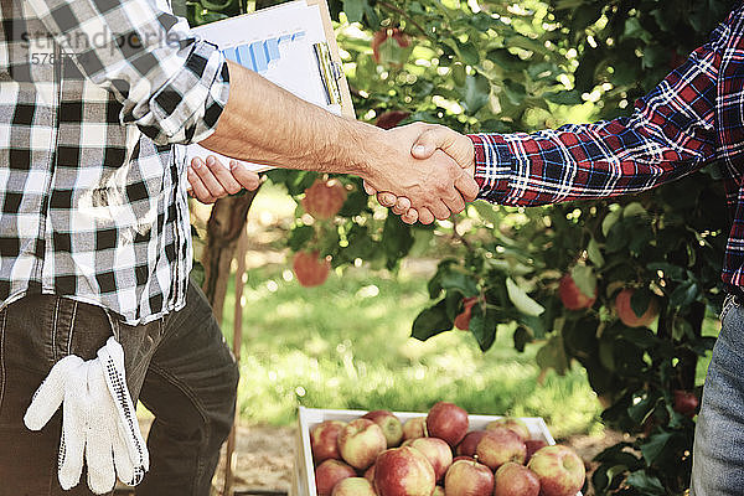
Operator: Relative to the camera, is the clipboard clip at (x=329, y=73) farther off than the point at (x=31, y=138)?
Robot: yep
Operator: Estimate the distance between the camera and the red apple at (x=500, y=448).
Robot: approx. 217 centimetres
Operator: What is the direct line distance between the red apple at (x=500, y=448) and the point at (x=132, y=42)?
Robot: approx. 94 centimetres
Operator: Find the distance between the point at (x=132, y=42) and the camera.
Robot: approx. 156 centimetres
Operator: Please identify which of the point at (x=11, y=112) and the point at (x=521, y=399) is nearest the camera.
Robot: the point at (x=11, y=112)
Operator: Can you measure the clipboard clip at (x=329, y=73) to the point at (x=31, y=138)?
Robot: approx. 55 centimetres
